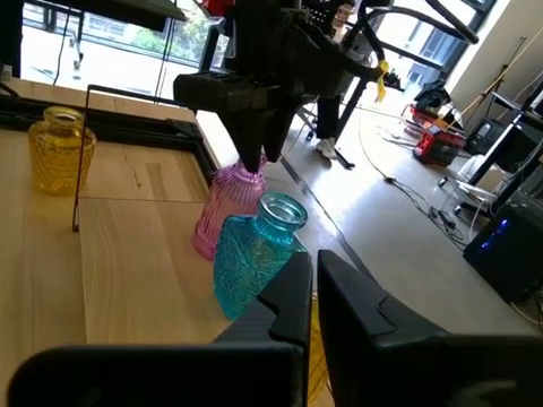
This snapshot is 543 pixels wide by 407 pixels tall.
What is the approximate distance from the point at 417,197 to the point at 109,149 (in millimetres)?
3097

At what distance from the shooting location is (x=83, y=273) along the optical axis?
346 millimetres

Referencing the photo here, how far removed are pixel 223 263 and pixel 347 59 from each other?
0.208 metres

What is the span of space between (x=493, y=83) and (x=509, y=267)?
129.26 inches

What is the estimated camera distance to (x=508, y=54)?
4507mm

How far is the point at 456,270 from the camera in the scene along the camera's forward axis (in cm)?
245.8

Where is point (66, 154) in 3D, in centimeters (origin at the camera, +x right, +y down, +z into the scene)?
(-24.9, -6.0, 44.9)

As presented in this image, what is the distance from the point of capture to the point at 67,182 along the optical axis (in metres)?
0.470

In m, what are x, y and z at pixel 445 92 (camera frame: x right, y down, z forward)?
(2.252, -1.444, 4.691)

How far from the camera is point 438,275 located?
2.334 m

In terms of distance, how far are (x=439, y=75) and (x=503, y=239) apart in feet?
9.763

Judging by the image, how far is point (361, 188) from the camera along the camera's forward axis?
9.817 feet

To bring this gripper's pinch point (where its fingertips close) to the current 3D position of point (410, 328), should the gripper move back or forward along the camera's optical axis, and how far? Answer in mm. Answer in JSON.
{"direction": "back", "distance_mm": 48}

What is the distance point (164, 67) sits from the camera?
10.572 ft

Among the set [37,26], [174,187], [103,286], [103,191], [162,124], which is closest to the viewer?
[103,286]

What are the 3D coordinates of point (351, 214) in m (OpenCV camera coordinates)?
(0.561, 0.075, 2.567)

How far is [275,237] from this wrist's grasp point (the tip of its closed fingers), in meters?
0.209

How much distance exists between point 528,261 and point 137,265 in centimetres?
264.1

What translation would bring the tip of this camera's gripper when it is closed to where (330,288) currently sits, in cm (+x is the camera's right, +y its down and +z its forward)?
(0.1, 0.1, -2.7)

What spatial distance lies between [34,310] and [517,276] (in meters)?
2.717

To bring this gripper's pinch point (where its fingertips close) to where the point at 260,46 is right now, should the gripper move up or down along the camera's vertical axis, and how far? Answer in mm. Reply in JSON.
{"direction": "up", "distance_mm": 150}

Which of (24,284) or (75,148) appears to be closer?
(24,284)

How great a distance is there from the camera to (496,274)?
2.461m

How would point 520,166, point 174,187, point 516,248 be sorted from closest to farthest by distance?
point 174,187 → point 516,248 → point 520,166

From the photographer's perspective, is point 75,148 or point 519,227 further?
point 519,227

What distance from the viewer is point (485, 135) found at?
448.4 cm

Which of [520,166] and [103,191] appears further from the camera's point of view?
[520,166]
